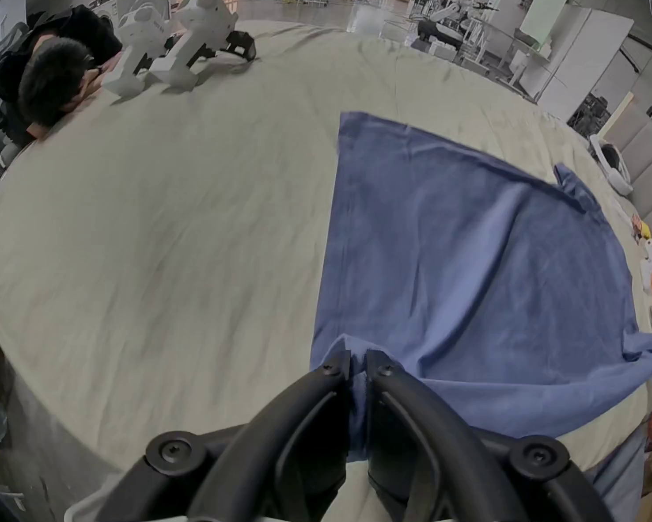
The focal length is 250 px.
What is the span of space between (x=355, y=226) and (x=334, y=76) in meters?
0.38

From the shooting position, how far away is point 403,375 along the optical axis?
0.269ft

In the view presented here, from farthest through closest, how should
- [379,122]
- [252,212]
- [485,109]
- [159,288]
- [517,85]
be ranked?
[517,85] → [485,109] → [379,122] → [252,212] → [159,288]

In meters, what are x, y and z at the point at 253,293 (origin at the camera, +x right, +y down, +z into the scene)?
(-0.058, 0.026, 0.197)

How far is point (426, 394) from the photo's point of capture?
0.229 ft

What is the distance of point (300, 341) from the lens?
184mm

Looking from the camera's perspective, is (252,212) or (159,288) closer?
(159,288)

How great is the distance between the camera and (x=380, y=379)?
8.2 centimetres

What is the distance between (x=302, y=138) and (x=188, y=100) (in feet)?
0.75

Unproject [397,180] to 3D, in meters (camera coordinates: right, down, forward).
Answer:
(0.087, -0.100, 0.289)

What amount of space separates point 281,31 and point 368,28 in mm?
3283

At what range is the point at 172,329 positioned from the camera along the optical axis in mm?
173

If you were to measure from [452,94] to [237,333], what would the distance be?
670 millimetres

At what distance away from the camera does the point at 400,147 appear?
0.32 metres

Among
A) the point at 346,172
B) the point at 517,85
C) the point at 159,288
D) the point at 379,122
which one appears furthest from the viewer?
the point at 517,85

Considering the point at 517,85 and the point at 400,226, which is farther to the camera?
the point at 517,85

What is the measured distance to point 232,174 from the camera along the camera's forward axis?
0.25 meters

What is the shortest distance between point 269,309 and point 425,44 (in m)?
4.05

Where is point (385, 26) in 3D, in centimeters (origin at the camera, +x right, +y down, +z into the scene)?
(79.9, -368.1, 269.4)

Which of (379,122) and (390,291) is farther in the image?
(379,122)

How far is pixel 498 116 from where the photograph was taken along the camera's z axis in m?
0.47

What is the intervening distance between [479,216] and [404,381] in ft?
0.93

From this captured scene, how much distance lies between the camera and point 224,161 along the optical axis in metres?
0.26
